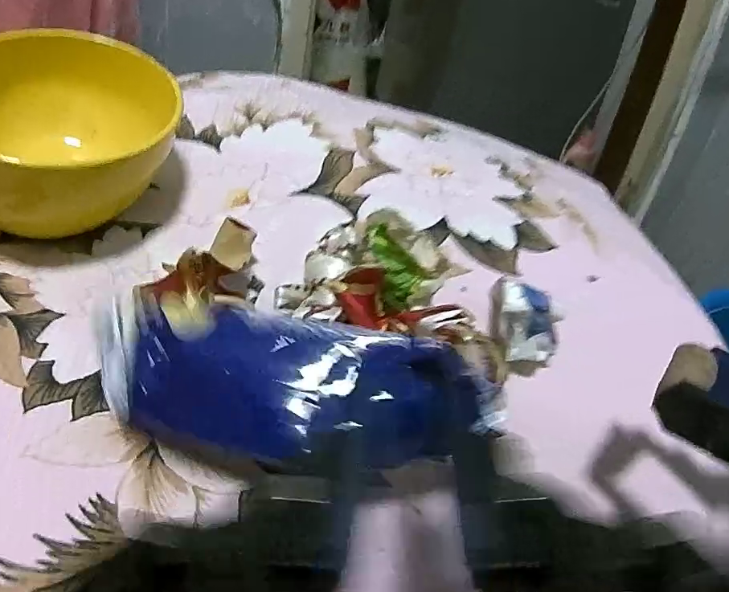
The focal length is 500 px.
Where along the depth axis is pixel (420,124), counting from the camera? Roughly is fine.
34 centimetres
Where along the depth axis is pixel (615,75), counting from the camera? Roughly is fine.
106 centimetres
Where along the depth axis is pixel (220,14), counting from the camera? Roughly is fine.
57 centimetres
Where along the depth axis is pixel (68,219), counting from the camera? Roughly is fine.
19 centimetres
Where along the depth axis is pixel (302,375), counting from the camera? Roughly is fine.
13 centimetres
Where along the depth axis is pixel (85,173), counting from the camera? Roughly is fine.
17 centimetres
